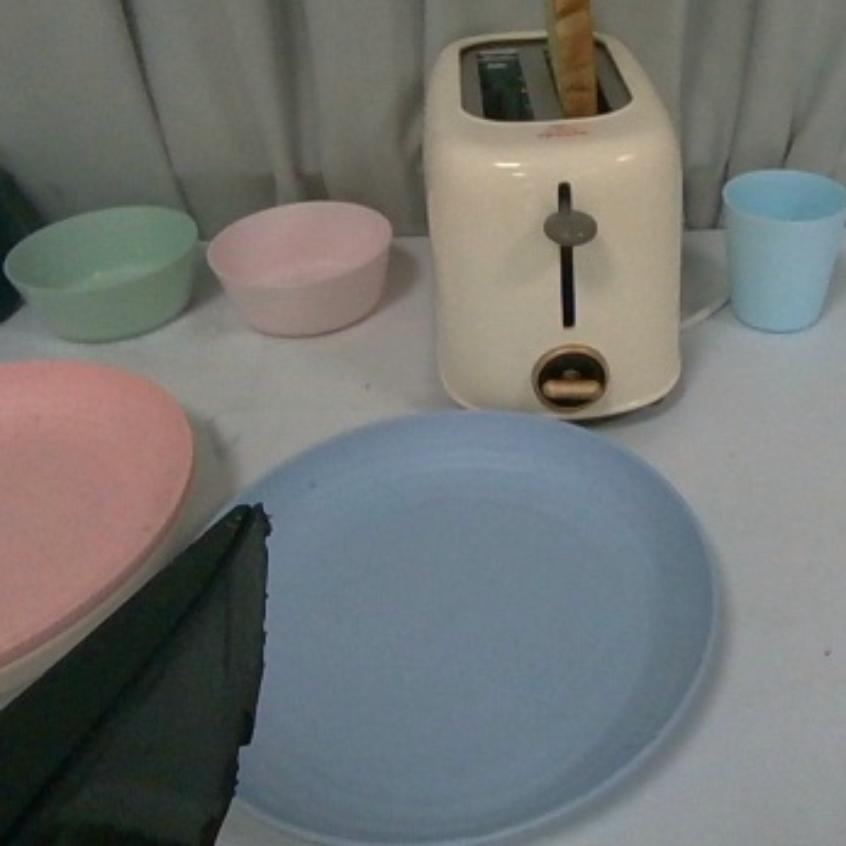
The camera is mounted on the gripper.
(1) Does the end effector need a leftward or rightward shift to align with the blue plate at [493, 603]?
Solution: left
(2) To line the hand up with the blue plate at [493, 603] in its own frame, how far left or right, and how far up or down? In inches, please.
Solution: left: 1.3 in; down: 10.4 in
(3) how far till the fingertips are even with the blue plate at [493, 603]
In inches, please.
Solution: ~8.9 in
